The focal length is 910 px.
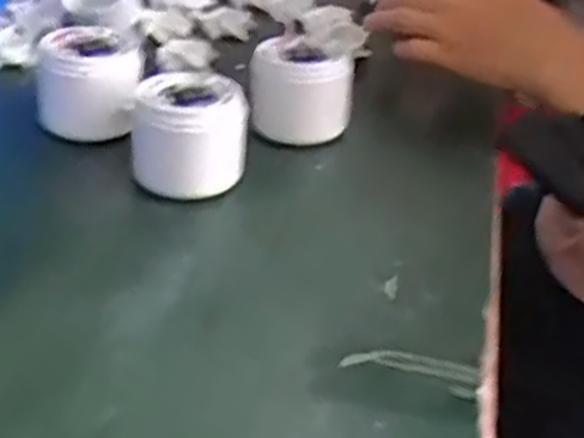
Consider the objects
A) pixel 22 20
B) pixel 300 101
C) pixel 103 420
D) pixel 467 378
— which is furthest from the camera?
pixel 22 20

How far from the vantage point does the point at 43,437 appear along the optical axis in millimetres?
332

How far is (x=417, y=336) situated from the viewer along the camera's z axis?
0.403 m

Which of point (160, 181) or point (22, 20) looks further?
point (22, 20)

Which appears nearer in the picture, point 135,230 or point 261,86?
point 135,230

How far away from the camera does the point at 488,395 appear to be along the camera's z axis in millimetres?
374

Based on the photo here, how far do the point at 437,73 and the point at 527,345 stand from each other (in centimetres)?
21.1

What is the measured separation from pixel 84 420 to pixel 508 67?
40.9cm

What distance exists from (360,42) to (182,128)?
0.723 ft

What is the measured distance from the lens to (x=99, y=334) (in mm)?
380

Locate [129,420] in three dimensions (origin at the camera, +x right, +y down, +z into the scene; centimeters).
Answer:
(-6.1, 7.6, 34.4)

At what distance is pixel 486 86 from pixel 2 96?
320mm

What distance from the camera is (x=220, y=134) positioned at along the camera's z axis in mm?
471

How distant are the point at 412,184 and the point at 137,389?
0.902 feet

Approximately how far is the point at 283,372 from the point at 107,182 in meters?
0.170

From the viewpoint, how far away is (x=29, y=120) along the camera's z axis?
543mm

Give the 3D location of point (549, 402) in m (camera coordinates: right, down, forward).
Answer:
(0.194, 0.138, 0.686)

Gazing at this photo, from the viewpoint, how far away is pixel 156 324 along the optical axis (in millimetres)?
391

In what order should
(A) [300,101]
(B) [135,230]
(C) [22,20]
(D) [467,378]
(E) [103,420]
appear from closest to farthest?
(E) [103,420] < (D) [467,378] < (B) [135,230] < (A) [300,101] < (C) [22,20]

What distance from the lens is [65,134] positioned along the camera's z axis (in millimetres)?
525

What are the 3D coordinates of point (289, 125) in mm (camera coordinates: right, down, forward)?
(-2, -57, 555)

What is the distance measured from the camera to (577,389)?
67.2 cm

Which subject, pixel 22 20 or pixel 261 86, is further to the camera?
pixel 22 20
